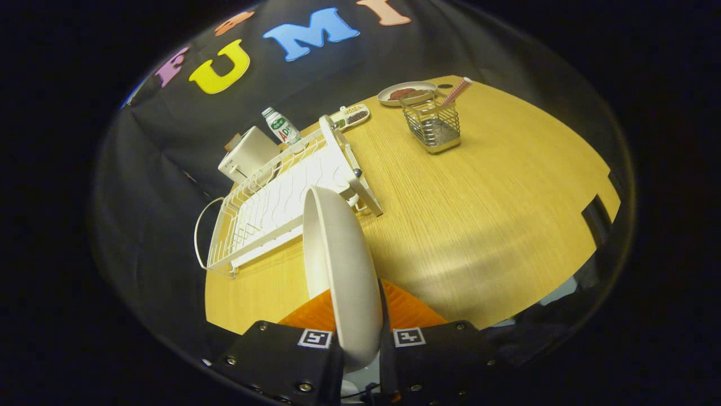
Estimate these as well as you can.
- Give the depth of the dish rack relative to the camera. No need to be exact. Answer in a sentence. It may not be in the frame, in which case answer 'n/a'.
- I'd say 0.42 m.
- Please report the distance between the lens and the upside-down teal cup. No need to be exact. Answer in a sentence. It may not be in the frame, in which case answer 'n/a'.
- n/a
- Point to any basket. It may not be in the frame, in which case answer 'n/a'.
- <434, 127>
